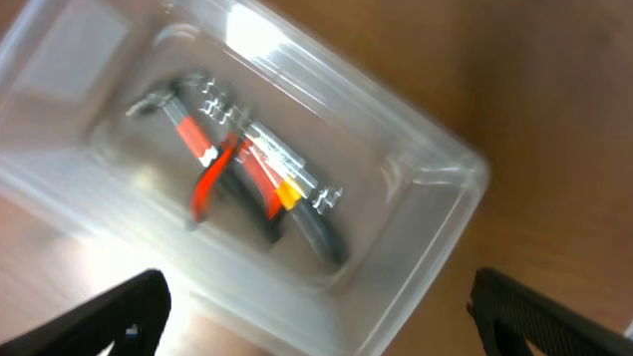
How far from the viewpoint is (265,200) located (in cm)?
31.5

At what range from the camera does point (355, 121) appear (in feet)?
1.057

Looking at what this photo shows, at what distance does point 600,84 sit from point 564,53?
0.054 meters

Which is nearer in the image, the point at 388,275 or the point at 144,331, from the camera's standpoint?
the point at 144,331

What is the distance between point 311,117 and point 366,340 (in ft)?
0.660

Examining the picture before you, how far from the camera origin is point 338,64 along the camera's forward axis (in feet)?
1.041

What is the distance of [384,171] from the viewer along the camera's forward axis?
32.9cm

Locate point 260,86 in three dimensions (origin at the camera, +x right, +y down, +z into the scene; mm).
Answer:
(-54, -88, 311)

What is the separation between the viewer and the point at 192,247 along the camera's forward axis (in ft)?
1.030

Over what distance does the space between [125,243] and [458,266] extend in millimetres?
337

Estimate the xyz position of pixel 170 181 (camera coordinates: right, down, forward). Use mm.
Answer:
(-139, 4, 308)

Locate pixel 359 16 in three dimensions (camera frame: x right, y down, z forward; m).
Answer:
(0.042, -0.159, 0.316)

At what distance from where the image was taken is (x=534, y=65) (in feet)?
1.111

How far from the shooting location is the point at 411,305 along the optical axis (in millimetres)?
237

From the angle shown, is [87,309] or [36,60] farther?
[36,60]

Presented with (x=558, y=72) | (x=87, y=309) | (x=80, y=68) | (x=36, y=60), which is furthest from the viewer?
(x=558, y=72)

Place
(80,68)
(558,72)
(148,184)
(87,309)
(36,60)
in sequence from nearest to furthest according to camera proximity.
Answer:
(87,309) < (36,60) < (80,68) < (148,184) < (558,72)

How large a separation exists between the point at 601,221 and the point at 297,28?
39.0 cm

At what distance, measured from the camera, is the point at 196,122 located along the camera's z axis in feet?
1.006

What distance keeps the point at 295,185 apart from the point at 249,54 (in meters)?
0.133

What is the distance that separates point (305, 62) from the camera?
0.312m

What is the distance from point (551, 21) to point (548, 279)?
0.277 metres

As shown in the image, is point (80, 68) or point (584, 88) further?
point (584, 88)
